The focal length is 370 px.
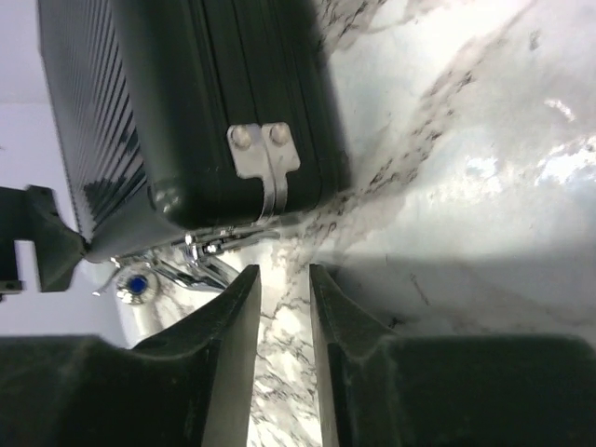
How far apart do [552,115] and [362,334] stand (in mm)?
61

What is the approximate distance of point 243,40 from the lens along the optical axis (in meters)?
0.105

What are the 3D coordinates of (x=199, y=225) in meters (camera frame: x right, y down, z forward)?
(-0.027, 0.000, 0.100)

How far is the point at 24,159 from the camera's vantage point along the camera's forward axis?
2.263 feet

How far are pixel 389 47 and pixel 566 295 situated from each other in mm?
79

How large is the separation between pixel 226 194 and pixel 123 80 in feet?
0.158

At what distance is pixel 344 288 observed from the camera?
14.1 centimetres

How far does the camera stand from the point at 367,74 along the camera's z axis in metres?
0.114

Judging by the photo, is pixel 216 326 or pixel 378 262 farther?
pixel 378 262

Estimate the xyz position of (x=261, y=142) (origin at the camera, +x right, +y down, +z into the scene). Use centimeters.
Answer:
(-1.1, -2.4, 10.3)

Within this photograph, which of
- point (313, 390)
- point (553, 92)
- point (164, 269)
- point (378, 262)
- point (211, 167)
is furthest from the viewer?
point (164, 269)

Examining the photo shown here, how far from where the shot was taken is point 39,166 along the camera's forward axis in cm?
70.2

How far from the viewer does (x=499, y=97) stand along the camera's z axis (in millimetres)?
84

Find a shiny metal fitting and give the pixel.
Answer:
[200,256]

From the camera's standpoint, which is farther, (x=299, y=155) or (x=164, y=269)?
(x=164, y=269)

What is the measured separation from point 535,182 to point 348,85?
0.216 ft

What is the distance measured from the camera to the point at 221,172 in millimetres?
96

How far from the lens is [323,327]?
8.5 centimetres
